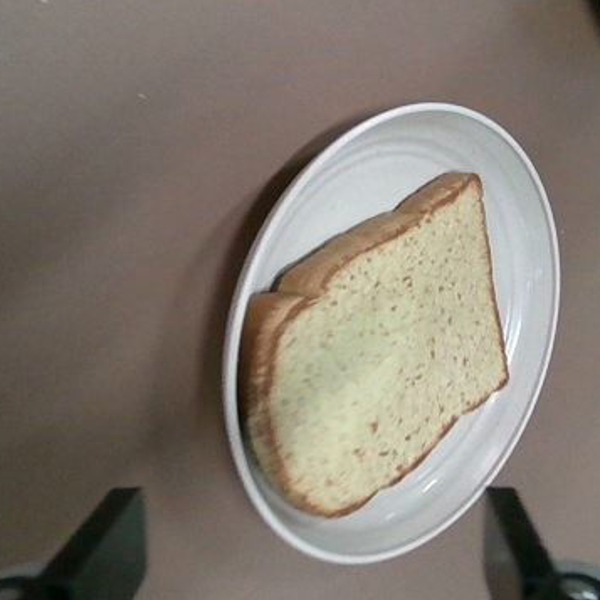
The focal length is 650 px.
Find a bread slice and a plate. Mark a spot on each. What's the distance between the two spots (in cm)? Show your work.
Bread slice: pixel (375, 342), depth ~ 26.2 cm
Plate: pixel (390, 153), depth ~ 27.0 cm
Gap across the image ~ 7.7 cm
Depth gap = 27.0 - 26.2 = 0.8 cm
Distance = sqrt(gap across the image**2 + depth gap**2) = sqrt(7.7**2 + 0.8**2) = 7.7 cm
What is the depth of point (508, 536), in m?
0.128
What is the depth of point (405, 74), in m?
0.284
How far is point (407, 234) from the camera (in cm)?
26.7
